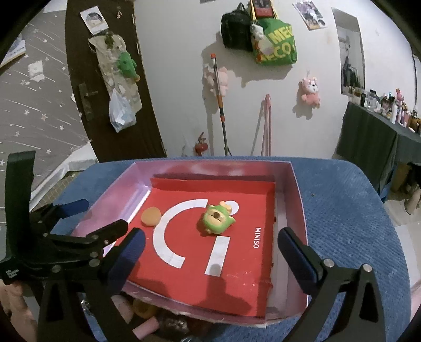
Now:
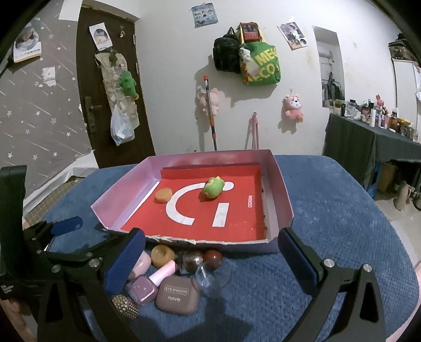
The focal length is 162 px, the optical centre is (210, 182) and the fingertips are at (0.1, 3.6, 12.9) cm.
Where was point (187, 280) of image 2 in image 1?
out of view
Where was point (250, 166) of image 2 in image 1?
[262, 182]
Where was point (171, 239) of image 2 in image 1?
[151, 302]
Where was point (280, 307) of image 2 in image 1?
out of view
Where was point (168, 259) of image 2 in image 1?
[150, 315]
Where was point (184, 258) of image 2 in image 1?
[166, 323]
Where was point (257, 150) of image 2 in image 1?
[273, 158]
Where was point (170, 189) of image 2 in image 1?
[159, 209]
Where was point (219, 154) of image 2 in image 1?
[224, 162]
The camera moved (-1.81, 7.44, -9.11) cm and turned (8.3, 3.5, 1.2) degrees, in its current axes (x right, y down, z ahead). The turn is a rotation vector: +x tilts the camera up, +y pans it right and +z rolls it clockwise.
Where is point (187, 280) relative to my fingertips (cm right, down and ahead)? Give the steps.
Same point in image 1: out of view, so can't triangulate
Depth by eye ≈ 16.4 cm
Right of the camera ≈ -2.8 cm
Down from the camera ≈ 11.5 cm
Offset = (right, down, depth) - fingertips = (-2.8, 11.5, 16.4) - (0.1, 3.6, 12.9) = (-2.9, 7.9, 3.5) cm
Between the fingers? no
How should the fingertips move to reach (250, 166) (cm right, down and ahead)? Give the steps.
Same point in image 1: (262, 182)
Lens distortion: small
Without the rotation = (262, 182) rotated by (-8.3, -3.5, -1.2) degrees = (252, 204)
Parallax in y = 204 - 166 = 38 px
Pixels from centre = 204 - 182 = 22 px
Depth = (focal length × move down - pixels from centre × move ahead) / parallax = (162 × 7.44 - 22 × (-9.11)) / 38 = (1205.28 - (-200.42)) / 38 = 1405.7 / 38 = 37.0 cm
Right of the camera ≈ 9.3 cm
Down from the camera ≈ -3.8 cm
Offset = (right, down, depth) - fingertips = (9.3, -3.8, 37.0) - (0.1, 3.6, 12.9) = (9.2, -7.4, 24.1) cm
Between the fingers? no
